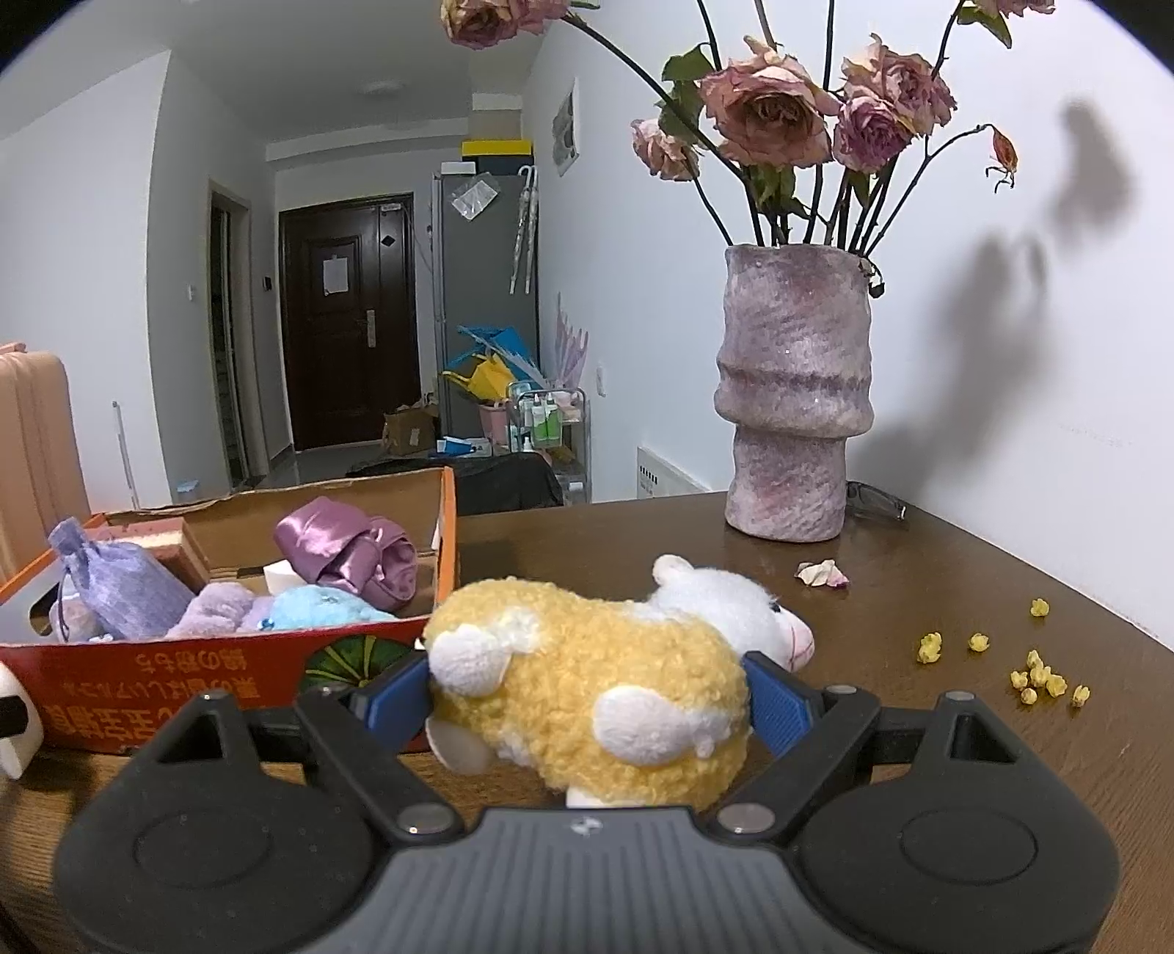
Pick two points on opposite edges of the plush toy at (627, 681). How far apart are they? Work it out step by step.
Real span: about 7.1 cm
Opposite edges: (433, 677), (745, 684)
Span in the image = sqrt((745 - 433)^2 + (684 - 677)^2) = 312 px
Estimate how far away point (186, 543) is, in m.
0.316
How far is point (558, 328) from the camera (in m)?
2.315
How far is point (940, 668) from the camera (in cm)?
26.1
